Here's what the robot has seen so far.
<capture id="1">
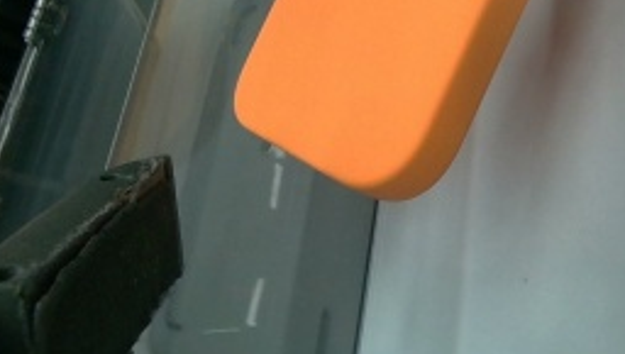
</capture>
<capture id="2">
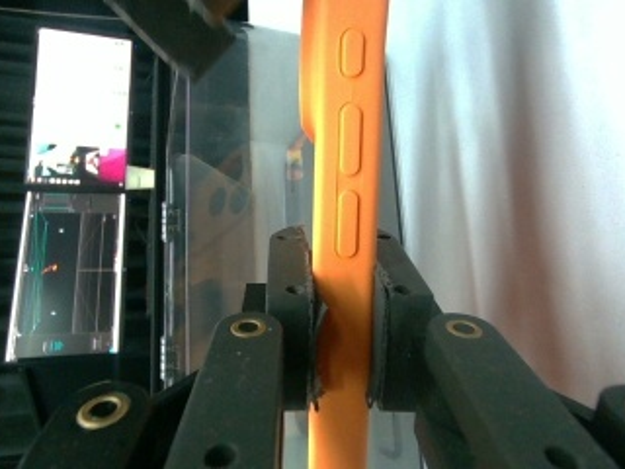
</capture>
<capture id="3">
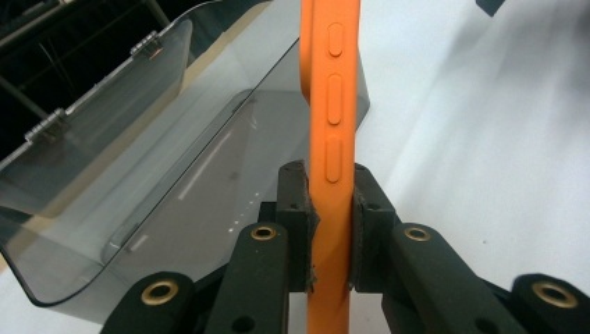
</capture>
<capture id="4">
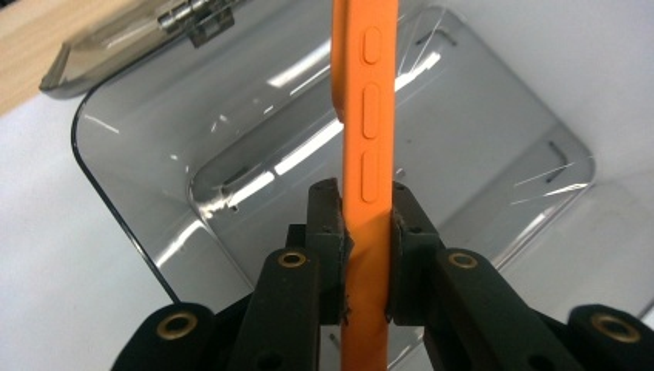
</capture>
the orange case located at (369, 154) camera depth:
8.2 cm
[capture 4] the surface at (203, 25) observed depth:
12.5 cm
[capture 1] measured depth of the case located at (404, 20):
10.5 cm
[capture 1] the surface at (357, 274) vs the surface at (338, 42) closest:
the surface at (338, 42)
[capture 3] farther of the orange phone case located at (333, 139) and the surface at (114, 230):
the surface at (114, 230)
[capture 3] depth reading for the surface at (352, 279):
8.3 cm
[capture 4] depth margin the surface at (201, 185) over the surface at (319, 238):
13.1 cm
